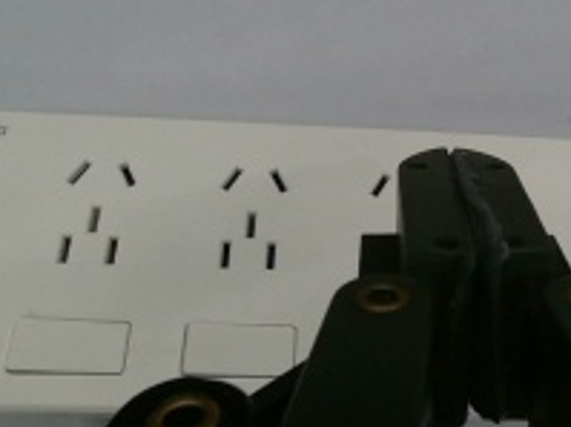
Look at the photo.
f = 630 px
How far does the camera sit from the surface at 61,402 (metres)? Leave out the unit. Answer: 0.172
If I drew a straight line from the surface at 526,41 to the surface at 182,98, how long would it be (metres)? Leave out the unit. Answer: 0.131
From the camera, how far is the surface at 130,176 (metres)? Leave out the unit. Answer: 0.193
